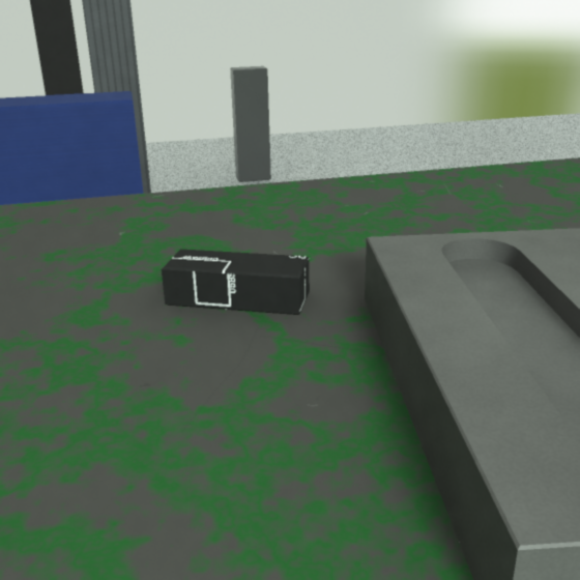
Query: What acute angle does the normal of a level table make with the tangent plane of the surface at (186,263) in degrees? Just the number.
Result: 89
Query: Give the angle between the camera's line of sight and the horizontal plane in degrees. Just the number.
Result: 25
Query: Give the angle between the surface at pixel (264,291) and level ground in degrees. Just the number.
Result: 90
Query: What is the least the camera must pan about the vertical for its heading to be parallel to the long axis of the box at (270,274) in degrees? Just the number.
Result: 78
